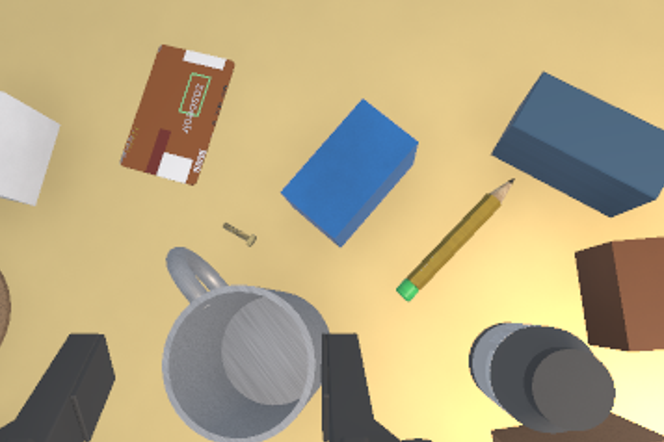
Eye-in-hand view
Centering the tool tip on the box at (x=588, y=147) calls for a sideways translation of 165 millimetres right.
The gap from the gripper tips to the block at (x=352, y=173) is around 150 millimetres.
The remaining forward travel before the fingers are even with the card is 222 millimetres.
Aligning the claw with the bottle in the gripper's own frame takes 117 millimetres right and 38 millimetres down.
